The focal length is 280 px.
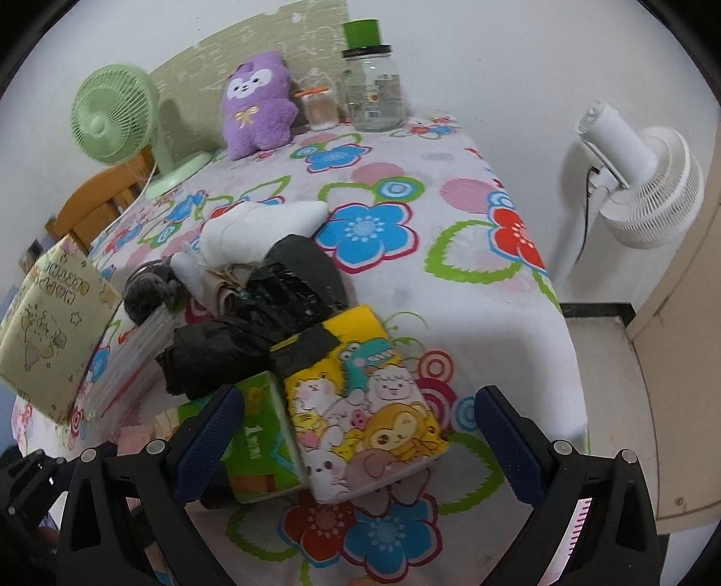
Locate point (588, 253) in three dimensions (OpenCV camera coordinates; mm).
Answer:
(714, -173, 630)

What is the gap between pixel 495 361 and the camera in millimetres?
123

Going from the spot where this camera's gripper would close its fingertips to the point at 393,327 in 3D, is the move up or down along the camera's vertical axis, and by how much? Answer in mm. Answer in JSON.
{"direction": "up", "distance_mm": 27}

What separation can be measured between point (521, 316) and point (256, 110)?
468 mm

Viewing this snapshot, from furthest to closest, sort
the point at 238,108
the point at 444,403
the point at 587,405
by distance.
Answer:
the point at 587,405 → the point at 238,108 → the point at 444,403

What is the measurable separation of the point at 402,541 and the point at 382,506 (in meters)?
0.018

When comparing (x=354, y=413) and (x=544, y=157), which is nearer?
(x=354, y=413)

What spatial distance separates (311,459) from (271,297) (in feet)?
0.260

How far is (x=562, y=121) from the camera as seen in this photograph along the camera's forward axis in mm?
363

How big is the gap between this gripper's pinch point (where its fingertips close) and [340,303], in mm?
40

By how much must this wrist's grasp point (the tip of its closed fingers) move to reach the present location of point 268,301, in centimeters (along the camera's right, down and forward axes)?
(-4.6, -4.0, 0.3)

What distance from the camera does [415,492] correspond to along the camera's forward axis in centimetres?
9.4

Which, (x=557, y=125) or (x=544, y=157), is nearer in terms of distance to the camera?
(x=557, y=125)

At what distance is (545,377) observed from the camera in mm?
112

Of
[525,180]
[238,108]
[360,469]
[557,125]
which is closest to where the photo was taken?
[360,469]

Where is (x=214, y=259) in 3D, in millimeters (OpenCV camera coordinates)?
(-105, -36, 182)

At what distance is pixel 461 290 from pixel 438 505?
11.4cm

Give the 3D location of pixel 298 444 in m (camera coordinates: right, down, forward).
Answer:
(-0.023, 0.052, 0.096)

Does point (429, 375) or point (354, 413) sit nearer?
point (354, 413)

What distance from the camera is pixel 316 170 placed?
29.1cm

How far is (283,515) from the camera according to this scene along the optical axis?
94 mm

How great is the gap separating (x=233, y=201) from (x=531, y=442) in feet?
1.115

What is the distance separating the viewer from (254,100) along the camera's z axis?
0.340 meters

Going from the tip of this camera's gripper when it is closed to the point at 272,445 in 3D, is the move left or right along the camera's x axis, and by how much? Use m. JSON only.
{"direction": "left", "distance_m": 0.035}

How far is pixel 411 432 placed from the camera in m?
0.086

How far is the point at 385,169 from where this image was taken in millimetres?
264

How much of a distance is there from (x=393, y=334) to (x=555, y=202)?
2.182ft
